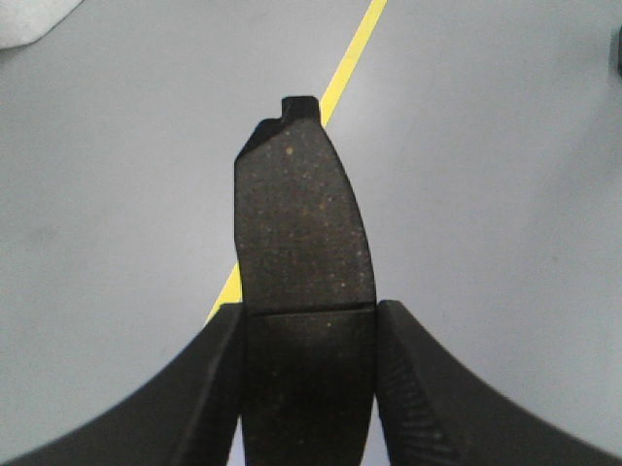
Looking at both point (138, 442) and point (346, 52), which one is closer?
point (138, 442)

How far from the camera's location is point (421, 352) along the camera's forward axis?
8.9 cm

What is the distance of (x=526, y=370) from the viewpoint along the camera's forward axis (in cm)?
101.6

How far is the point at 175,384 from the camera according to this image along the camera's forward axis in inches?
3.12

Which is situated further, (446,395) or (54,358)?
(54,358)

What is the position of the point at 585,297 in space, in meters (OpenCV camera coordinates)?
(0.620, 0.182, 1.093)

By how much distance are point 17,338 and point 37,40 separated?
49.39 inches

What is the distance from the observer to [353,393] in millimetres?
113

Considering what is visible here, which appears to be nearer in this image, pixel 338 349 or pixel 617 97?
pixel 338 349

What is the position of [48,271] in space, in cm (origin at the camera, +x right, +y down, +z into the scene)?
(-67.4, 14.0, 124.7)

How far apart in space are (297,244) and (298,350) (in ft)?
0.09

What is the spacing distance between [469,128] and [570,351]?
26.84 inches

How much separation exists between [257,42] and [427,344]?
176.9 centimetres

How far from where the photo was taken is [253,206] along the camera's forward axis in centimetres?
12.2

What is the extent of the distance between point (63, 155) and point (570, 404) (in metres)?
1.49

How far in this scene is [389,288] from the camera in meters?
1.15

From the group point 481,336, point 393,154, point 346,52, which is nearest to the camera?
point 481,336

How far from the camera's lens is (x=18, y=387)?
1078mm

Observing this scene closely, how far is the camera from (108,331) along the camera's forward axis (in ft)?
3.73

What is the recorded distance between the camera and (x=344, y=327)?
11.6cm

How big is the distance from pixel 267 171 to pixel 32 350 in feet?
4.03

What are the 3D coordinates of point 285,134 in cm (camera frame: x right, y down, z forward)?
(-0.6, -2.1, 12.2)

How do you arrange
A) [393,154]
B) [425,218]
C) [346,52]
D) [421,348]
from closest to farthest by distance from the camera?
[421,348] < [425,218] < [393,154] < [346,52]
